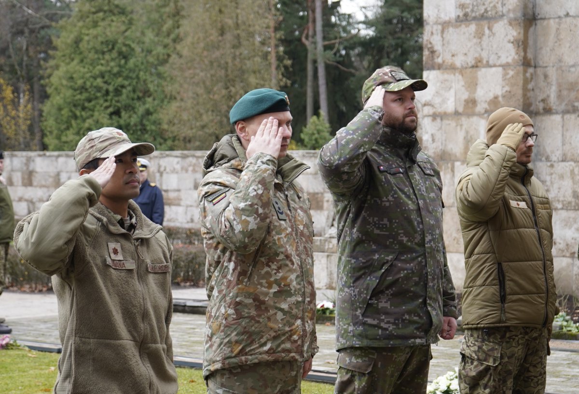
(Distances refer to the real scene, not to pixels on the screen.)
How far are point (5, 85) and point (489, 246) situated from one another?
119 ft

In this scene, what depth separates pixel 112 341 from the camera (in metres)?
3.73

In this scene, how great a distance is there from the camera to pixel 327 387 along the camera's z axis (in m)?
7.06

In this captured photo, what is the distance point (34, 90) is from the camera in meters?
45.5

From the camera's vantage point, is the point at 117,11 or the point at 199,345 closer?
the point at 199,345

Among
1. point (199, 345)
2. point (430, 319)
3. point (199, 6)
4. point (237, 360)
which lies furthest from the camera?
point (199, 6)

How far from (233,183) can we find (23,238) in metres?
0.91

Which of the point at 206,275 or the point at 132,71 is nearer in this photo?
the point at 206,275

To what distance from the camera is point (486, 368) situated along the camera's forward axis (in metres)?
5.14

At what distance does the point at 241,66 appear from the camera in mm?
30906

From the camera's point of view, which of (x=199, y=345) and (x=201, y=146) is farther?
(x=201, y=146)

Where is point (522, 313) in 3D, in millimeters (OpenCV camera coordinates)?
(1357, 678, 5164)

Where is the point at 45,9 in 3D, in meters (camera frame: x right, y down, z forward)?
(-13.17, -10.11, 47.84)

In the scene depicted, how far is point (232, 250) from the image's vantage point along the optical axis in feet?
12.2

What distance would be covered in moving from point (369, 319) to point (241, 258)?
87 cm

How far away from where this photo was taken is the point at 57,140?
35.0 m

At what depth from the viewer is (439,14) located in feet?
36.7

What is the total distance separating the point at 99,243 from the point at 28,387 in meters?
3.87

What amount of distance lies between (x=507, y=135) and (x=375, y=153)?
1258mm

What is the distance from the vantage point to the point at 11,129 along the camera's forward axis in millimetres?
36969

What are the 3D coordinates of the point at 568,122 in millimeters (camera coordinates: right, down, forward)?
(3346, -892, 10641)

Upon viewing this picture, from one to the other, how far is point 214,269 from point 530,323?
86.0 inches

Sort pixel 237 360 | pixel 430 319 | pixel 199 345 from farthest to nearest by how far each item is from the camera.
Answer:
pixel 199 345 > pixel 430 319 > pixel 237 360
